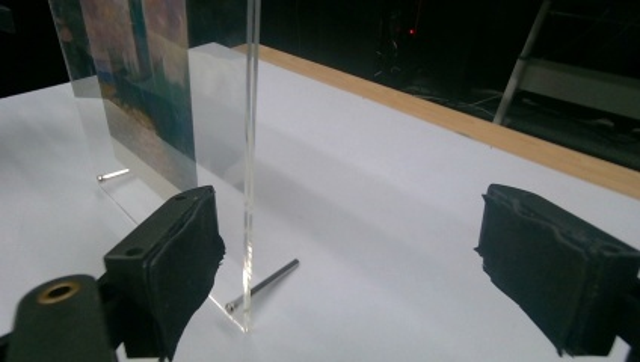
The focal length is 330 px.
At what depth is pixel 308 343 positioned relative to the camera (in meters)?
0.225

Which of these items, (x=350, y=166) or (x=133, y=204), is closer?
(x=133, y=204)

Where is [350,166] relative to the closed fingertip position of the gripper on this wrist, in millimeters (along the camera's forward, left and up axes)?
(269, -28, 23)

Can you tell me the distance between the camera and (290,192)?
0.344 meters

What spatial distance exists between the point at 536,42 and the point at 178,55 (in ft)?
5.574

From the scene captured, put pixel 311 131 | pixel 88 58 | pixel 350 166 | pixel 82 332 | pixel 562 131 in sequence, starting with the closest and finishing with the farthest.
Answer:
1. pixel 82 332
2. pixel 88 58
3. pixel 350 166
4. pixel 311 131
5. pixel 562 131

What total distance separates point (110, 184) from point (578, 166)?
56.2 centimetres

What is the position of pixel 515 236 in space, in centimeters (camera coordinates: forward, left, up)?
(8.0, -4.8, -1.4)

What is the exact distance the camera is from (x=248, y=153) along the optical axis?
15.9 centimetres

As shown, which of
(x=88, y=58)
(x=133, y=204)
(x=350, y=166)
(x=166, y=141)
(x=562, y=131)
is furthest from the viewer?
(x=562, y=131)

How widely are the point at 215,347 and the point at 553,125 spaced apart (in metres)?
2.076

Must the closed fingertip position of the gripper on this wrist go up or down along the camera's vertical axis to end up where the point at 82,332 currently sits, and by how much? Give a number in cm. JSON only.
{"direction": "down", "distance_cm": 1.7}

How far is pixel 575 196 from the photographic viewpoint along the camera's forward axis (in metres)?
0.346

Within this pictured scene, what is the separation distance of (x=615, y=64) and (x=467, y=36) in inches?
25.39

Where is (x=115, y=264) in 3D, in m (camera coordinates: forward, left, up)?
(0.062, 0.039, -0.016)

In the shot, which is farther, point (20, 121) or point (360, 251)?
point (20, 121)

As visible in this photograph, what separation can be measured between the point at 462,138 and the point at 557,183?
0.393ft

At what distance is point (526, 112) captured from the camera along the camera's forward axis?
6.086 ft

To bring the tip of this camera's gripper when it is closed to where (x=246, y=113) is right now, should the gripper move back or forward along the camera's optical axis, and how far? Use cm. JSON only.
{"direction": "forward", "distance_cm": 4.0}

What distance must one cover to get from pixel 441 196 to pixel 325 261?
0.148 meters

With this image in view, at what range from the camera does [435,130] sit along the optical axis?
0.447m

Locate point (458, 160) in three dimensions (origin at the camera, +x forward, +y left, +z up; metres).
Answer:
(0.395, -0.167, 0.024)

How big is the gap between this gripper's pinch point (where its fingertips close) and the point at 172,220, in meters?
0.056

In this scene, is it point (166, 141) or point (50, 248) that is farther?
point (50, 248)

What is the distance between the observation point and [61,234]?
0.298m

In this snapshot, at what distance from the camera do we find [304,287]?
0.260 meters

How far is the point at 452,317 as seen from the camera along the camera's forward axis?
242 mm
